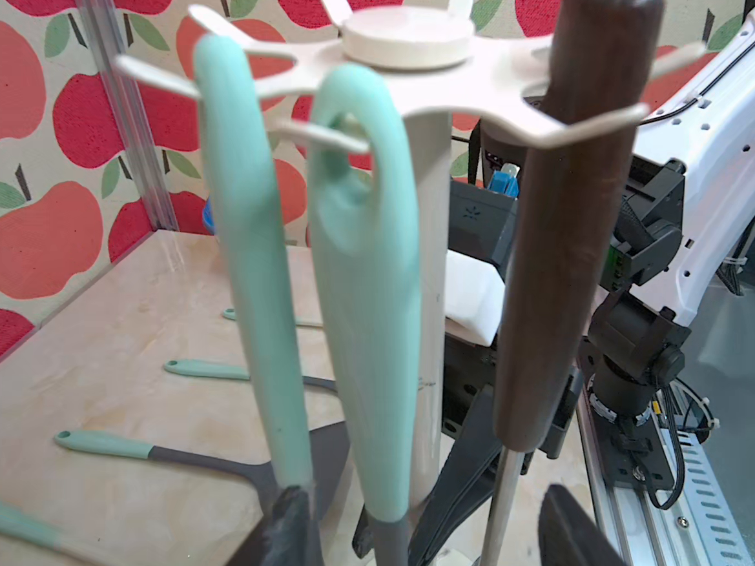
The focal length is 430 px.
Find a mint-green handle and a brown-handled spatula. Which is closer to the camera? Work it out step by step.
Mint-green handle: at (102, 443), depth ≈ 44.5 cm
Brown-handled spatula: at (610, 15), depth ≈ 7.0 cm
Depths: 7.0 < 44.5
Closer to the camera: brown-handled spatula
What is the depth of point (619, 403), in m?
0.474
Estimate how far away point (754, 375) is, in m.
0.572
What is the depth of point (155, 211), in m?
0.812
